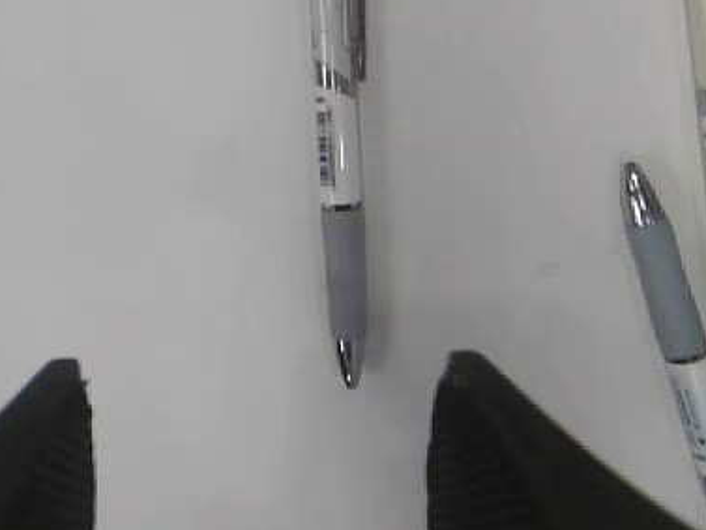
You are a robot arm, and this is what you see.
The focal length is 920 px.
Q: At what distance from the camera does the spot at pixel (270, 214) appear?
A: Approx. 10.8 inches.
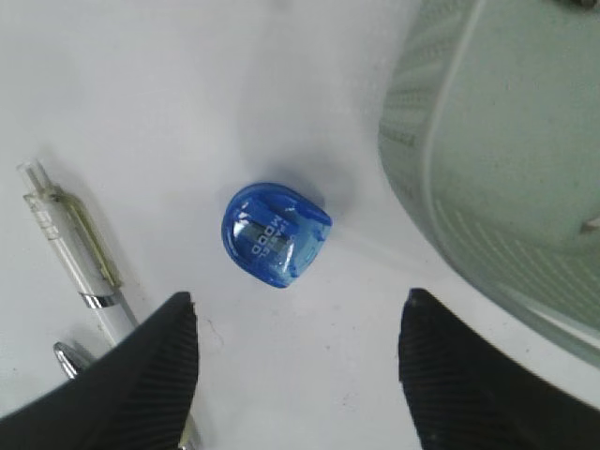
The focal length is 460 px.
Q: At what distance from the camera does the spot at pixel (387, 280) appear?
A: Approx. 8.1 inches.
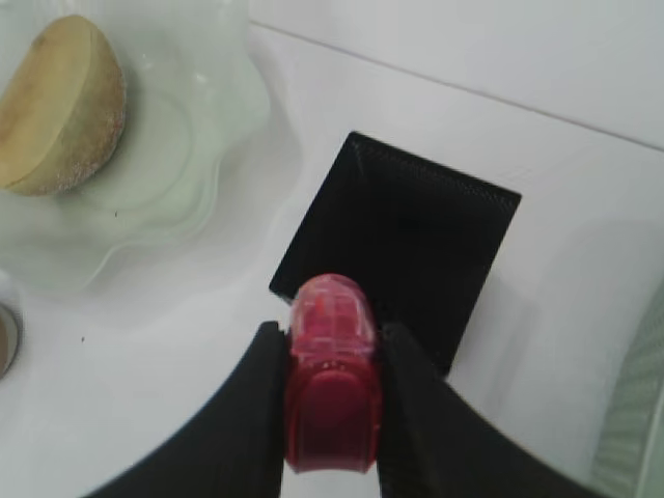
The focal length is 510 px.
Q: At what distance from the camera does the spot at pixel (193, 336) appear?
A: Approx. 11.9 inches.
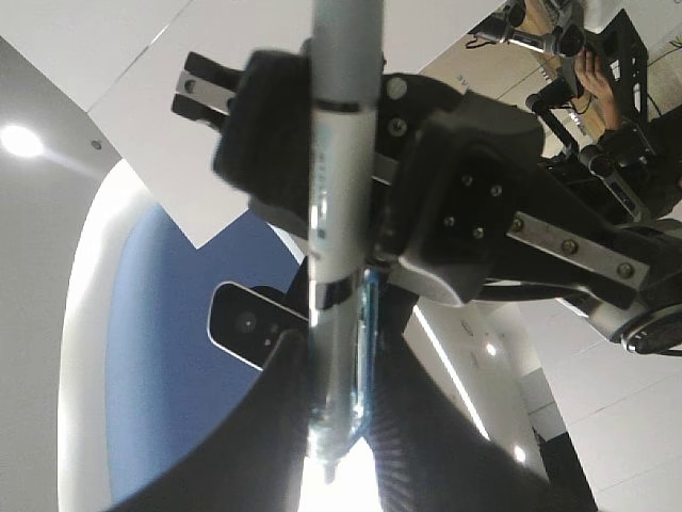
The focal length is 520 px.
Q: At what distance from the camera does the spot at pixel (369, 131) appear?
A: Approx. 3.7 inches.
